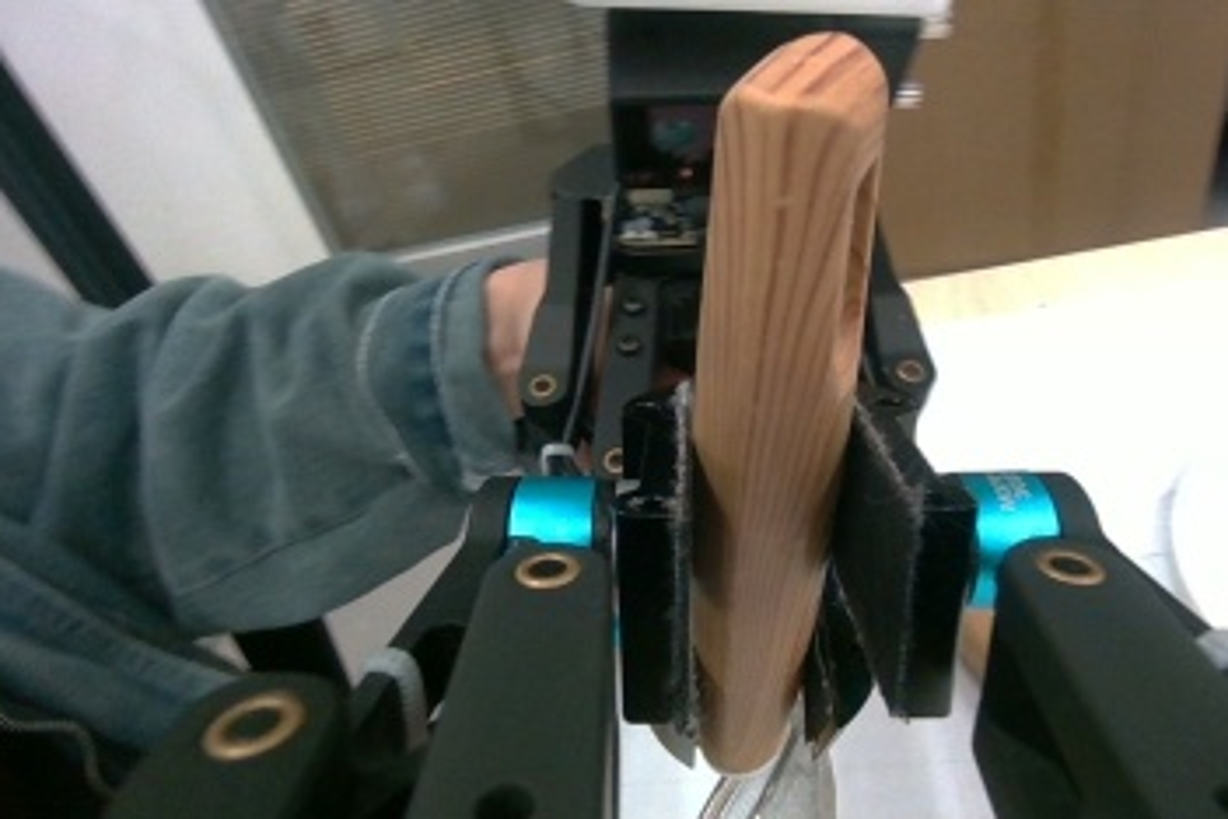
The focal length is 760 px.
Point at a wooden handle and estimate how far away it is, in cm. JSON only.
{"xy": [802, 113], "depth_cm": 7.2}
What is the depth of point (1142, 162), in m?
1.700
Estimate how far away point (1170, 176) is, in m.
1.720
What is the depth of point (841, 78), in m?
0.076
